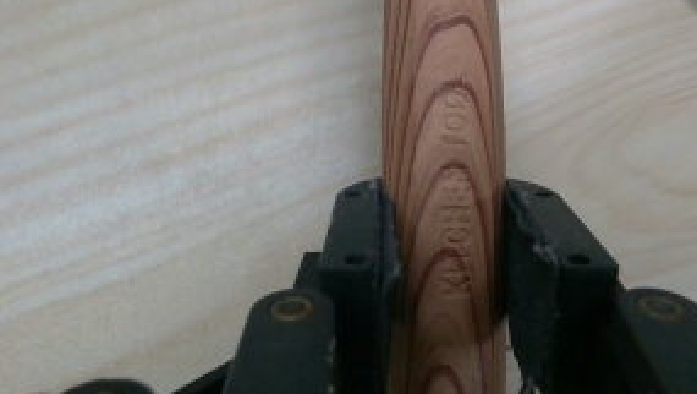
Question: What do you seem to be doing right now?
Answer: I seem to be gripping a wooden handle, or closing my jaws around it.

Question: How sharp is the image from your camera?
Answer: It is somewhat soft and slightly blurry, though the main shapes are still clear.

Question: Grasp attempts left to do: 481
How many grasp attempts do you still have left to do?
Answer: 481 grasp attempts

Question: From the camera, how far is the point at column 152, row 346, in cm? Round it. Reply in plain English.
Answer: The point at column 152, row 346 sits about 13 centimeters away.

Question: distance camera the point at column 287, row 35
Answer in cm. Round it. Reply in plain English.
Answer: About 14 centimeters from the camera.

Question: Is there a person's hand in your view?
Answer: No, there isn't.

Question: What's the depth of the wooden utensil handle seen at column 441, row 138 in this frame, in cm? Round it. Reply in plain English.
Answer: Its depth is about 9 centimeters.

